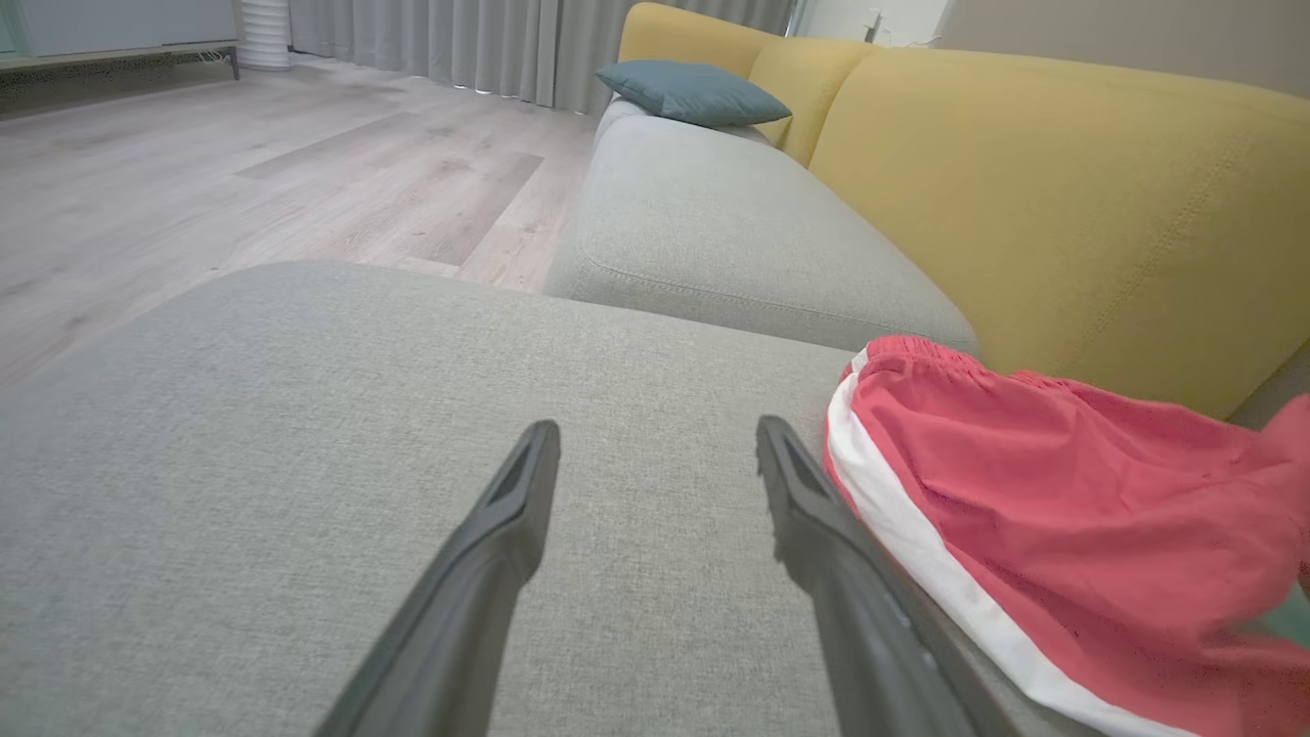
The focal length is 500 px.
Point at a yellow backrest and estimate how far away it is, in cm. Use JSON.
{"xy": [1089, 190], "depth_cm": 57.3}
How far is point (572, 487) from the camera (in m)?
0.229
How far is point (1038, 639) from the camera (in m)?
0.198
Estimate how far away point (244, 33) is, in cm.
229.6
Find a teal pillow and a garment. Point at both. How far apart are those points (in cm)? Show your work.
Teal pillow: pixel (693, 93), depth ≈ 147.7 cm
Garment: pixel (1107, 487), depth ≈ 25.3 cm
Difference in the image plane ≈ 94.3 cm
Depth difference = 147.7 − 25.3 = 122.4 cm
Distance = √(difference in the image plane² + depth difference²) = √(94.3² + 122.4²) = 154.5 cm
